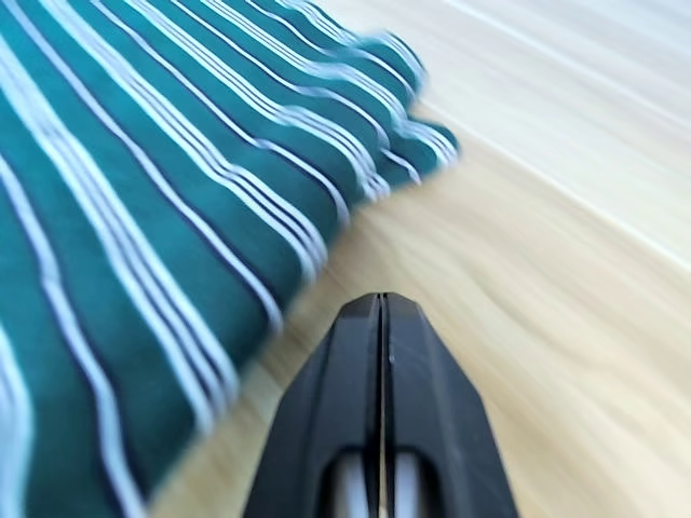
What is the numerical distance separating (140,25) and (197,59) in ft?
0.158

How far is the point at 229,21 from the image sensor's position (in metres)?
0.187

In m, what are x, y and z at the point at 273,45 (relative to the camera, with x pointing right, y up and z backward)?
(-0.041, 0.125, -0.178)

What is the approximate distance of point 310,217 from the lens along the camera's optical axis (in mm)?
107

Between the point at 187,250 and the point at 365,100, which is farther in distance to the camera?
the point at 365,100

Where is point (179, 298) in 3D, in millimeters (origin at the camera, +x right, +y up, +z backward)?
(-48, -6, -93)

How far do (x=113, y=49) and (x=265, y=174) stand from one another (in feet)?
0.420

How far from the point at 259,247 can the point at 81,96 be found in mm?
116

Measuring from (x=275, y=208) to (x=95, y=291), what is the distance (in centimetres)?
5.6

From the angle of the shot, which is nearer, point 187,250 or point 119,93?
point 187,250

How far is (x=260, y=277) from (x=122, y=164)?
7.0 cm

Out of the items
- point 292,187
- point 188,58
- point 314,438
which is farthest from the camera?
point 188,58

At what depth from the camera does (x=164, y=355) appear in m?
0.087

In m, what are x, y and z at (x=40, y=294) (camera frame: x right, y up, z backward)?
(-0.086, -0.005, -0.091)

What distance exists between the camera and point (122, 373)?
0.084 meters

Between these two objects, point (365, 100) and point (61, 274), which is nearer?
point (61, 274)

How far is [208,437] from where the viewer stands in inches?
3.63

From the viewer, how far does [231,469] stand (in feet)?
0.293

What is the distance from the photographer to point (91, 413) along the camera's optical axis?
80 millimetres

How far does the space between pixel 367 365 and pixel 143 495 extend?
66 millimetres

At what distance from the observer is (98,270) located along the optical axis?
0.096 m

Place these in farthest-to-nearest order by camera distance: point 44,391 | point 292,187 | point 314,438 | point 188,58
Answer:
1. point 188,58
2. point 292,187
3. point 44,391
4. point 314,438

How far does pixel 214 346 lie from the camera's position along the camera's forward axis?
0.294ft
